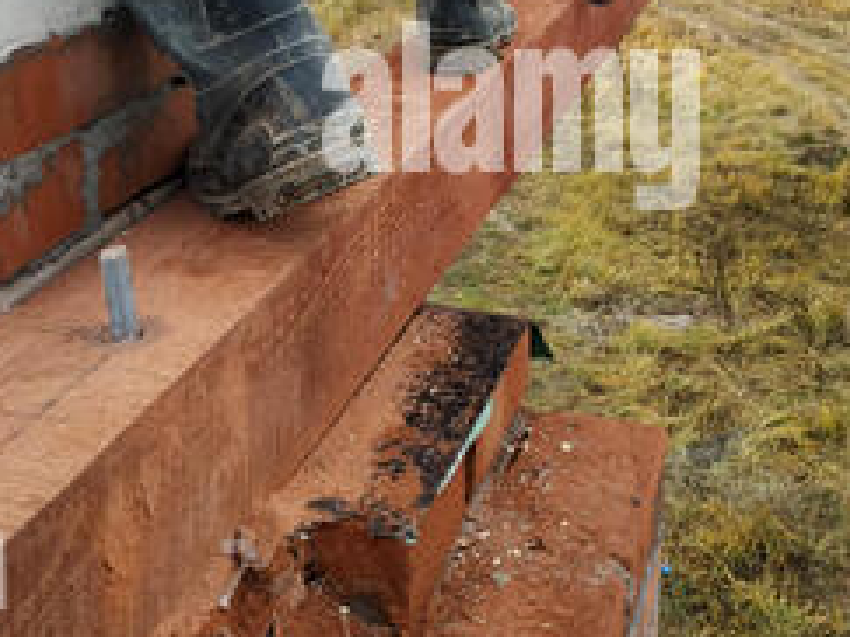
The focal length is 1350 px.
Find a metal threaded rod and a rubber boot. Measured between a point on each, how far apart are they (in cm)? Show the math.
Metal threaded rod: at (120, 295), depth ≈ 99.3 cm
Rubber boot: at (239, 47), depth ≈ 108.2 cm
Difference across the image ≈ 20.2 cm
Depth difference = 108.2 - 99.3 = 8.9 cm
Distance = √(difference across the image² + depth difference²) = √(20.2² + 8.9²) = 22.1 cm
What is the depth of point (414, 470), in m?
1.17
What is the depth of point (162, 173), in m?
1.21
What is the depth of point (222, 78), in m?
1.08
